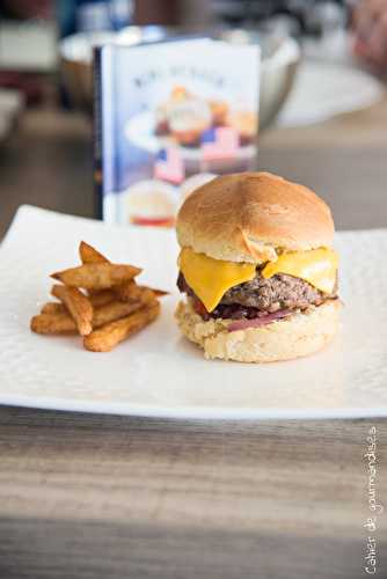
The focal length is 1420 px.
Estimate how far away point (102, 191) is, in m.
1.016
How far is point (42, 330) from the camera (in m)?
0.816
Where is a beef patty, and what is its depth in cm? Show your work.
Position in the image: (263, 297)
Edge pixels: (181, 291), (335, 293)
Span in the image = √((335 - 181)² + (293 - 291)²) = 154 px
Physical span ≈ 8.7 cm
Distance from the camera = focal length × physical span / span in the image = 1420 × 8.7 / 154 = 80.2 cm
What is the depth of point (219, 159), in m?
1.054
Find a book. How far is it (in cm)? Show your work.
Position in the image: (170, 124)
Edge pixels: (99, 214), (231, 45)
Span in the image = √((231 - 99)² + (214 - 45)²) = 214 px
Physical span ≈ 15.7 cm
Distance from the camera = focal length × physical span / span in the image = 1420 × 15.7 / 214 = 104.2 cm
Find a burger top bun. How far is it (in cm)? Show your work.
Position in the image: (253, 218)
Edge pixels: (177, 219), (331, 218)
Span in the image = √((331 - 177)² + (219 - 218)²) = 154 px
Physical span ≈ 8.7 cm
Distance from the camera = focal length × physical span / span in the image = 1420 × 8.7 / 154 = 80.2 cm
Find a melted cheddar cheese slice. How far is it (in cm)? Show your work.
Position in the image: (238, 273)
Edge pixels: (184, 277), (336, 266)
Span in the image = √((336 - 184)² + (277 - 266)²) = 152 px
Physical span ≈ 8.6 cm
Distance from the camera = focal length × physical span / span in the image = 1420 × 8.6 / 152 = 80.3 cm
